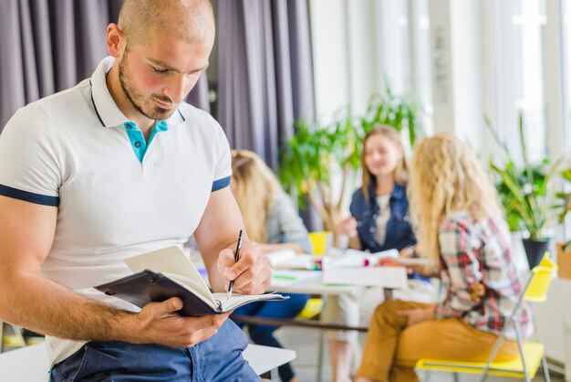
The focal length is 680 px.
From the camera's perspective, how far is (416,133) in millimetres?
5035

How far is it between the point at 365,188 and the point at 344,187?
52.8 inches

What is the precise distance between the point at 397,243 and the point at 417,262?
0.98m

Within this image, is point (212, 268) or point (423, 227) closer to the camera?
point (212, 268)

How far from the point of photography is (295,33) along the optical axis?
582 cm

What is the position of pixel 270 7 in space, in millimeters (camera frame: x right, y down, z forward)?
(-128, -1551, 5801)

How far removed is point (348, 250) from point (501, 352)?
43.6 inches

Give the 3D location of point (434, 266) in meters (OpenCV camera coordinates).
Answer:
(0.62, 0.31, 2.85)

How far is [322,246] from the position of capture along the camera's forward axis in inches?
167

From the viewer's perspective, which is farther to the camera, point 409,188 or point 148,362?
point 409,188

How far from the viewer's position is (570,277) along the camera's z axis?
122 inches

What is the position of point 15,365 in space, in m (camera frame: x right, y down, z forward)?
(-0.74, 0.47, 1.87)

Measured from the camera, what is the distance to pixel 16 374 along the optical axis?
179 centimetres

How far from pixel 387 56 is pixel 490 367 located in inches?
154

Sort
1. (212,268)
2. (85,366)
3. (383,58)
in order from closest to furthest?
(85,366)
(212,268)
(383,58)

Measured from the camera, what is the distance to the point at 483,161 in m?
4.73

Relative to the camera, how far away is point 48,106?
1.50m

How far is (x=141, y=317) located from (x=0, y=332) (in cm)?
138

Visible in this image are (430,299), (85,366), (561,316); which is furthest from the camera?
(430,299)

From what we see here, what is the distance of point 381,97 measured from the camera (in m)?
5.37

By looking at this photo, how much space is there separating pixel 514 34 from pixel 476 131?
0.69 m

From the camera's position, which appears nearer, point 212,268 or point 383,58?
point 212,268

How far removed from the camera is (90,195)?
1.48m
